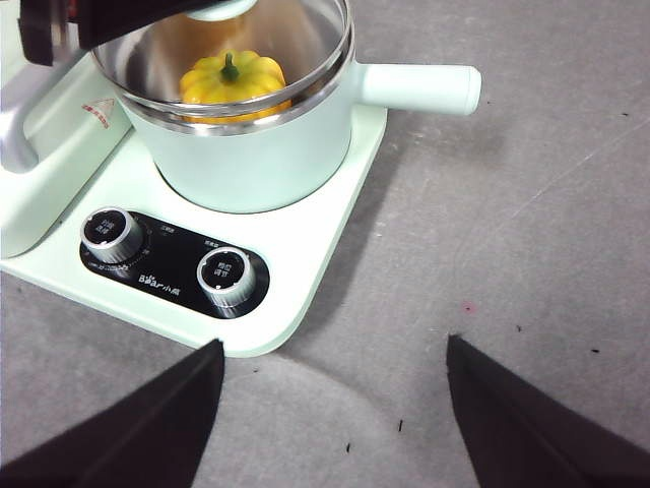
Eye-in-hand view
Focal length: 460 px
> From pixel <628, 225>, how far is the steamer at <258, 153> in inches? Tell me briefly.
About 12.0 inches apart.
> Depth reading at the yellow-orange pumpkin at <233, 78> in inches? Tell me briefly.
Somewhere near 12.6 inches.
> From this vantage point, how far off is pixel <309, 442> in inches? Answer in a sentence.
It's roughly 11.8 inches from the lens.
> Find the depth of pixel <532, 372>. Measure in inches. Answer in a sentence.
It's 12.6 inches away.
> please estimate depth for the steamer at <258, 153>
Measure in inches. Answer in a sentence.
The steamer at <258, 153> sits about 10.8 inches away.
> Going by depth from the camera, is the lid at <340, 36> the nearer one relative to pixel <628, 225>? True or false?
True
